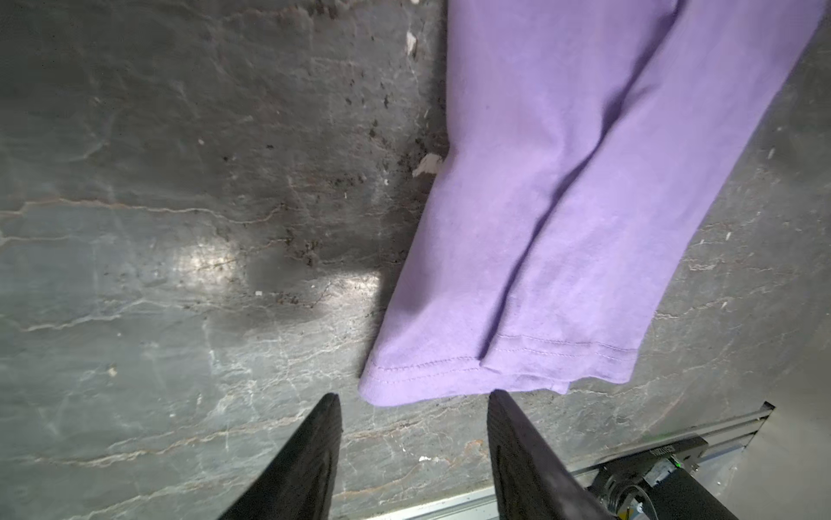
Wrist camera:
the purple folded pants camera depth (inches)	4.8
